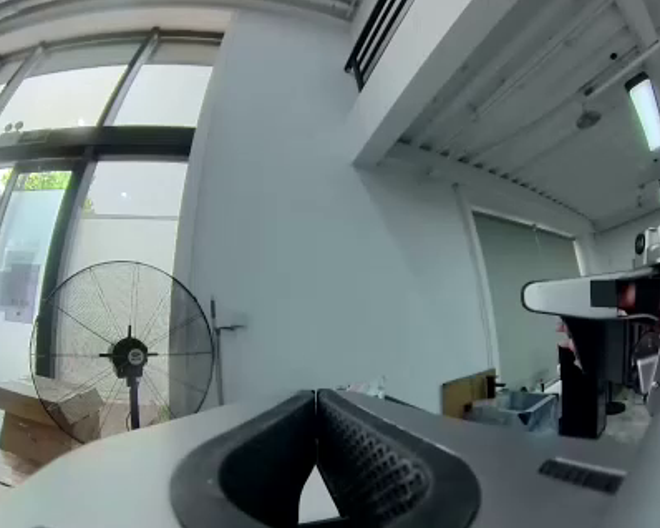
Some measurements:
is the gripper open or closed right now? closed, the tips are touching
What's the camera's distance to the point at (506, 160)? 8.1 ft
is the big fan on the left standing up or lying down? standing upright
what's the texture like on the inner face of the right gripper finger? it's covered in a bumpy, grid-like pattern.
